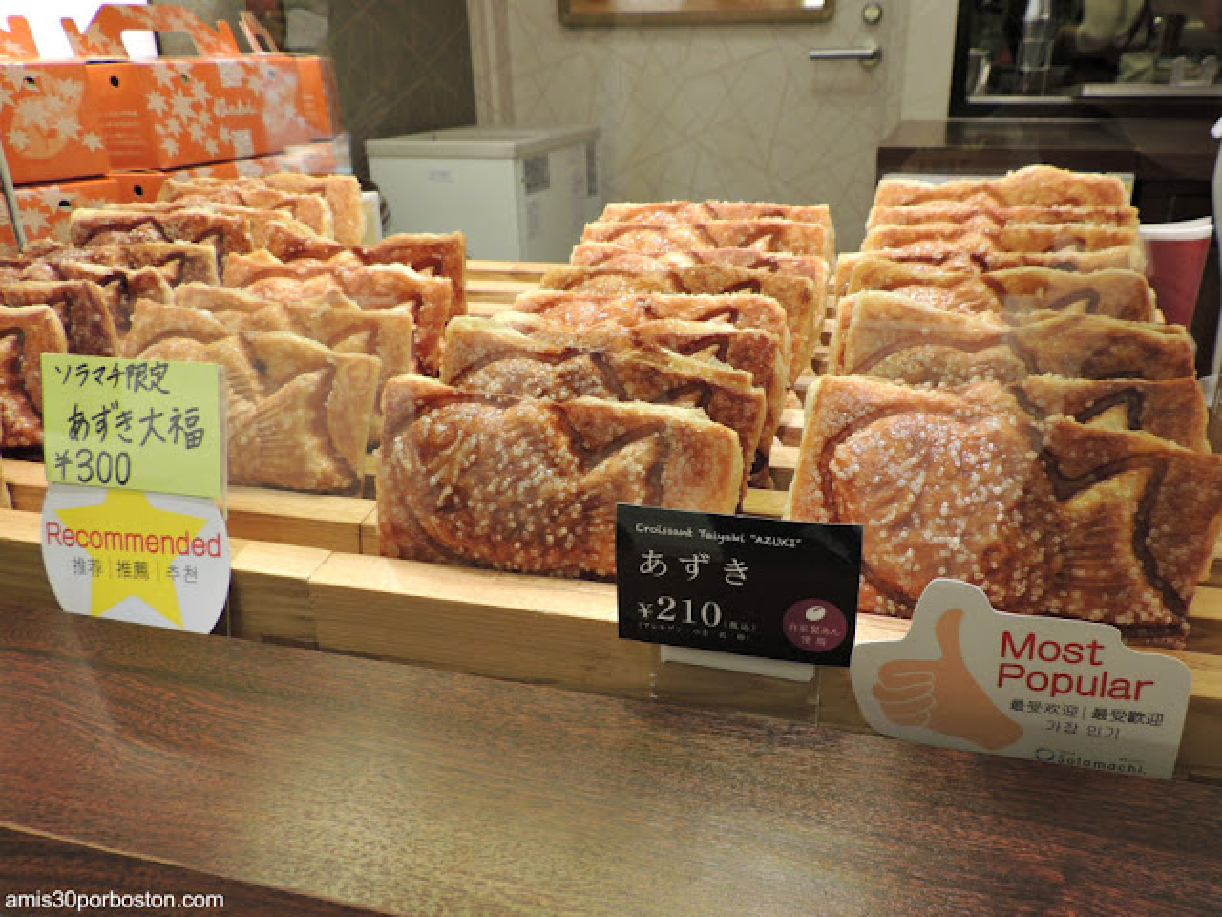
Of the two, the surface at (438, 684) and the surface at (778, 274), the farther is the surface at (778, 274).
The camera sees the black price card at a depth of 48.5 centimetres.
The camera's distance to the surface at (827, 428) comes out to 52.8 centimetres.
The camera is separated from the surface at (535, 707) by 51.8 centimetres.
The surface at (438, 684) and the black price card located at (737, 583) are 14.1 centimetres apart.
